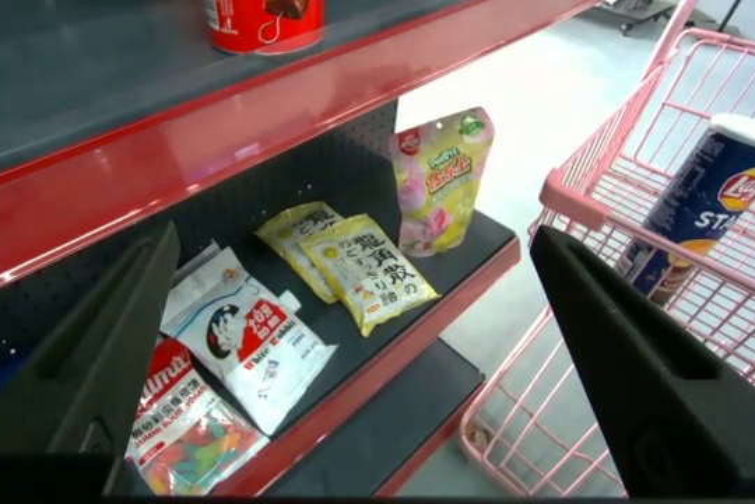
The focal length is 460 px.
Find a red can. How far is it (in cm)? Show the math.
Location: (270, 27)
Opposite edges: (210, 27), (320, 27)
Apparent span = 320 - 210 = 110 px
Physical span ≈ 5.9 cm
Distance from the camera = focal length · physical span / apparent span = 460 · 5.9 / 110 = 24.7 cm
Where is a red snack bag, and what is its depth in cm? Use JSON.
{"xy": [195, 441], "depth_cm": 49.3}
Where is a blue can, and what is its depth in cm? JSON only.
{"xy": [723, 175], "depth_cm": 42.6}
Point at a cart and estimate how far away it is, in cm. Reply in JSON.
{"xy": [530, 431], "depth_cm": 99.2}
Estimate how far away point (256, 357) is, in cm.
55.0
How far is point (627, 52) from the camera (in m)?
2.57
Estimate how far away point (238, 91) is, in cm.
22.8
